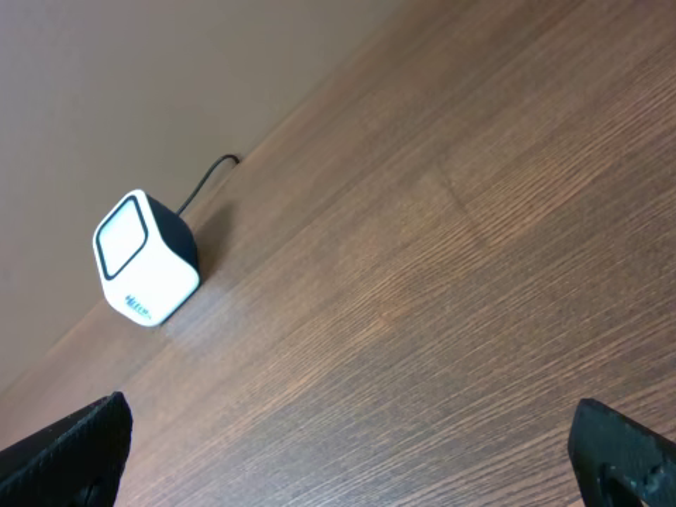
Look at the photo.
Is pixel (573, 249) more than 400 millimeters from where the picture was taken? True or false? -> false
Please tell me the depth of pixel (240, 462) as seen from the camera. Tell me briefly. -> Close to 295 millimeters.
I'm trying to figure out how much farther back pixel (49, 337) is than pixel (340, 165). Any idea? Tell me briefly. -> Just about 291 millimeters.
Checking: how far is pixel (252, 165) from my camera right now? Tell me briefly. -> Approximately 569 millimeters.
